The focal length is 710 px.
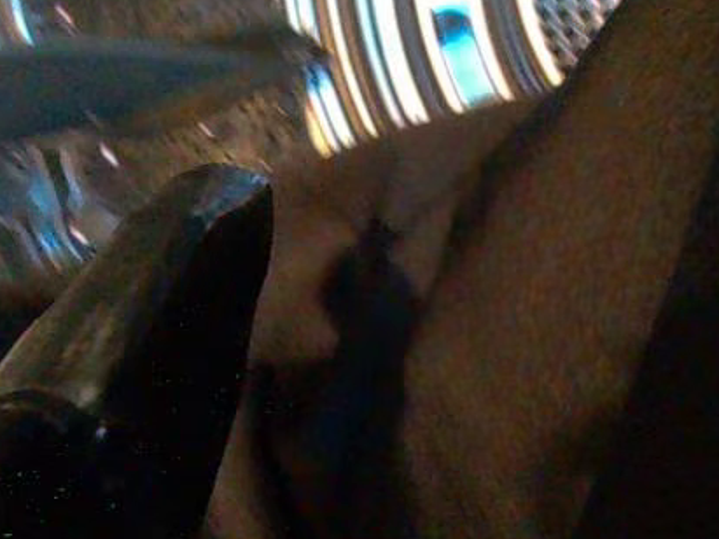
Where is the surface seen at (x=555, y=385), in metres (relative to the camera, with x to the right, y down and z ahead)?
(0.021, 0.012, 0.076)

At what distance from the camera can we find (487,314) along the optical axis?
0.271ft

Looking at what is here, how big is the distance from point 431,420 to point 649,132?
0.041 meters

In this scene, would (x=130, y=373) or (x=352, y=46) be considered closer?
(x=130, y=373)

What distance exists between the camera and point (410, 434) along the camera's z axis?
87 millimetres

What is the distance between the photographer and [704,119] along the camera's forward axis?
70 mm

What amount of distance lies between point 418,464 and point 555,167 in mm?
38

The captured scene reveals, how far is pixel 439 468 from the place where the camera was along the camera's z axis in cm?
8.4

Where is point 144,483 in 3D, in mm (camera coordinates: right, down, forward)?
(-18, 18, 62)

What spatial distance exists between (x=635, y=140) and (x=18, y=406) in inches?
2.42

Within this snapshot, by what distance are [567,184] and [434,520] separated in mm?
41

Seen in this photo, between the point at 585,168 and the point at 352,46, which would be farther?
the point at 352,46

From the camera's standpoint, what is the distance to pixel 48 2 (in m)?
0.326

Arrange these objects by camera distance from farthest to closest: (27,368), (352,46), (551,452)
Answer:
(352,46) > (551,452) > (27,368)

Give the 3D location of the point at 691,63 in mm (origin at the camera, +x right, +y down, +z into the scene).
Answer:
(35, -21, 70)

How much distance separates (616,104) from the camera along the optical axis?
0.074m

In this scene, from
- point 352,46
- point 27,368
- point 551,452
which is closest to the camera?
point 27,368

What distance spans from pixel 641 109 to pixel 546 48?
0.386 meters

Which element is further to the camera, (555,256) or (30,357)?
(555,256)

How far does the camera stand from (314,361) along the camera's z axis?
0.331 feet

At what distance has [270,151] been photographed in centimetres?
41.2

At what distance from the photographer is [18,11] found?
318mm
